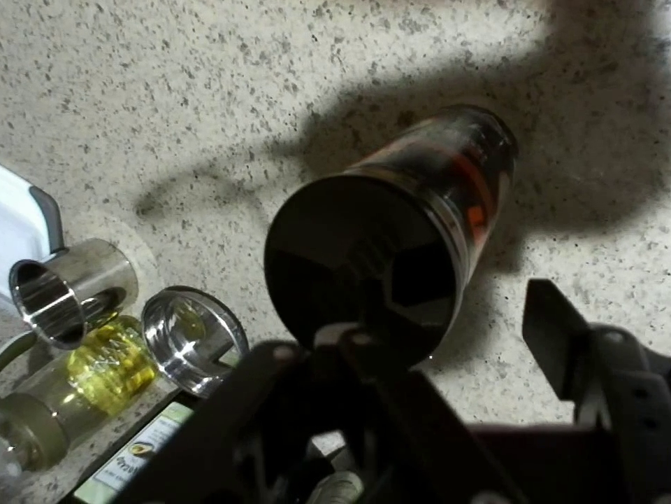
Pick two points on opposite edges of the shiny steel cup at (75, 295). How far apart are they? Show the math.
Actual span: about 9.0 cm
Edge pixels: (62, 250), (87, 332)
Span in the image = sqrt((87 - 62)^2 + (332 - 250)^2) = 86 px
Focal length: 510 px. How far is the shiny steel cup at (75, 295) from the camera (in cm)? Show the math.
Depth = focal length * actual span / span in the image = 510 * 9.0 / 86 = 53.4 cm
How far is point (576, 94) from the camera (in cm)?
33.5
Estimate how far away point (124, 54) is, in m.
0.464
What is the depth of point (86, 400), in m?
0.527
